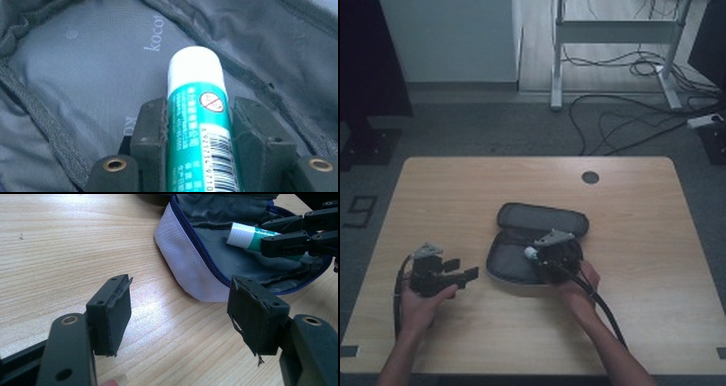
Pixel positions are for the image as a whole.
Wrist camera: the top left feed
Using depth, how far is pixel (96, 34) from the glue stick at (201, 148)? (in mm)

106mm

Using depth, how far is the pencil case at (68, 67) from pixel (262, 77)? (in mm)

101mm

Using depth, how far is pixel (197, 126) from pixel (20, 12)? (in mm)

118mm

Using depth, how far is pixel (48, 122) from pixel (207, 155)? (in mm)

86mm

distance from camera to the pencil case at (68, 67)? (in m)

0.15m

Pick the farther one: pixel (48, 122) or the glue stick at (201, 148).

pixel (48, 122)

